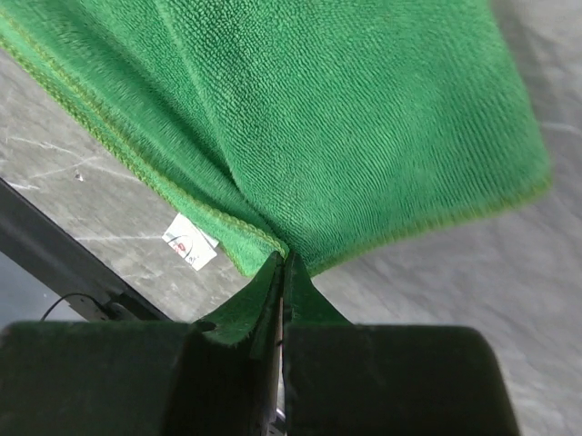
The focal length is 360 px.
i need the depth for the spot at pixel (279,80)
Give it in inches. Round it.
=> ~5 in
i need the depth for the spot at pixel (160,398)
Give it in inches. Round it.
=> ~1 in
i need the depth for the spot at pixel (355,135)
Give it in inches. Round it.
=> ~5 in
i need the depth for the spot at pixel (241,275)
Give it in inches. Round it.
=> ~8 in
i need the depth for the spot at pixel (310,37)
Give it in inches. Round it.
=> ~4 in
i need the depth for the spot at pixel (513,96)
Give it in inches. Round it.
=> ~4 in
